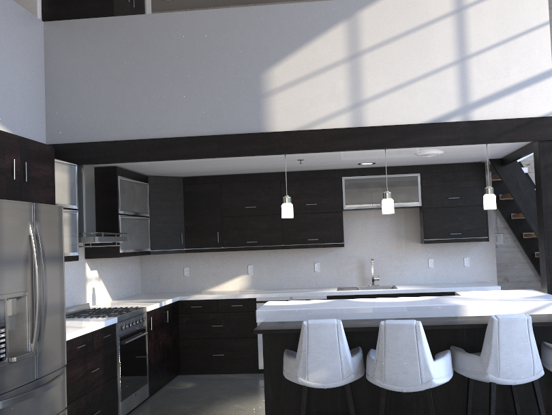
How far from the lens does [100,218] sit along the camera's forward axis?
6.09 meters

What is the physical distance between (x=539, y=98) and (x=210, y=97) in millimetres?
2745

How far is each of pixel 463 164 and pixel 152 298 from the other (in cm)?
383

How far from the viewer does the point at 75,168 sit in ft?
17.0

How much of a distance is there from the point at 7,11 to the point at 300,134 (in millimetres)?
2526

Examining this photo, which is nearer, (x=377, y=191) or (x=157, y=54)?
(x=157, y=54)

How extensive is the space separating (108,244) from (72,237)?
3.29 feet

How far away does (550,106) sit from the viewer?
488 centimetres

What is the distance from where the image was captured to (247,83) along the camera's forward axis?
17.1 ft

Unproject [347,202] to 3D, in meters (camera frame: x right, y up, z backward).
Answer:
(0.84, 0.06, -7.02)

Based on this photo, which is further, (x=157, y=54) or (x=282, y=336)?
(x=157, y=54)

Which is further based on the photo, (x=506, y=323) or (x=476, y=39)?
(x=476, y=39)

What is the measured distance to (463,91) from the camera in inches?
196

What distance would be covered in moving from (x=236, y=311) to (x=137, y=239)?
1.35 meters

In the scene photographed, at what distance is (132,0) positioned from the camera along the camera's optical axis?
19.5ft

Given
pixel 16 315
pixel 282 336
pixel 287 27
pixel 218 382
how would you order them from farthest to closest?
pixel 218 382
pixel 287 27
pixel 282 336
pixel 16 315

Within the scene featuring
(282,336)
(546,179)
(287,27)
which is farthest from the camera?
(287,27)

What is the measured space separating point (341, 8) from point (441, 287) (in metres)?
3.25

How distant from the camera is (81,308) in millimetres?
5729

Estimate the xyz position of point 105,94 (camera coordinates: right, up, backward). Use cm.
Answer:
(-149, 99, -536)

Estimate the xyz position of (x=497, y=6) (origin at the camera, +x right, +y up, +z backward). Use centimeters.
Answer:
(185, 167, -497)

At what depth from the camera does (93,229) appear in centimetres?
561

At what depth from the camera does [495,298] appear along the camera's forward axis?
4591 mm
